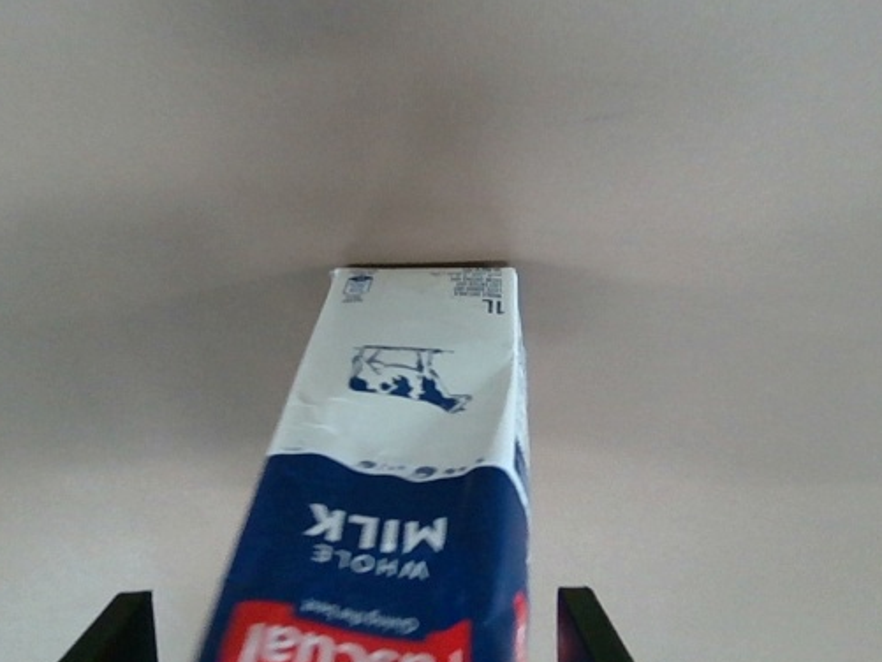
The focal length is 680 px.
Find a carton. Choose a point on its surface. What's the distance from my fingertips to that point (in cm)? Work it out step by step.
Where the fingertips would meet: at (357, 599), depth ~ 16.4 cm
Carton: at (379, 576), depth ~ 16.5 cm
Ahead = object depth - fingertip depth = 16.5 - 16.4 = 0.1 cm
Right of the fingertips ~ 0.5 cm
Down from the fingertips ~ -0.5 cm
Straight-line distance = sqrt(ahead**2 + right**2 + down**2) = sqrt(0.1**2 + 0.5**2 + (-0.5)**2) = 0.7 cm
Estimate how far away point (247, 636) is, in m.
0.15
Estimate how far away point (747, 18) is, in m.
0.22
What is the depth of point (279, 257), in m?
0.28
